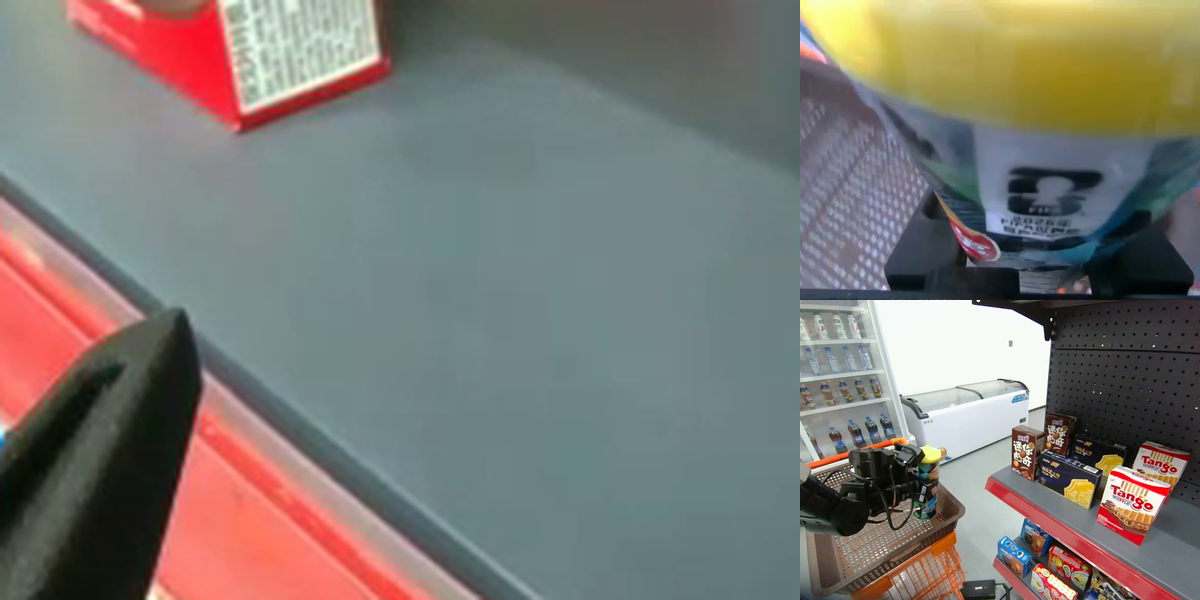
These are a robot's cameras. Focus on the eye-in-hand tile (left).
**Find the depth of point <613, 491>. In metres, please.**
0.238 metres

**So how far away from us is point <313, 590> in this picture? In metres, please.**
0.233 metres

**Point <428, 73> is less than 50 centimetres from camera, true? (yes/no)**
yes

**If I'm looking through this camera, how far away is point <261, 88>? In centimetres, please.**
34.5 centimetres

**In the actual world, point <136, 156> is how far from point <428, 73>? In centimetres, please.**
8.3 centimetres

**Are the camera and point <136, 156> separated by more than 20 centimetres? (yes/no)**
yes

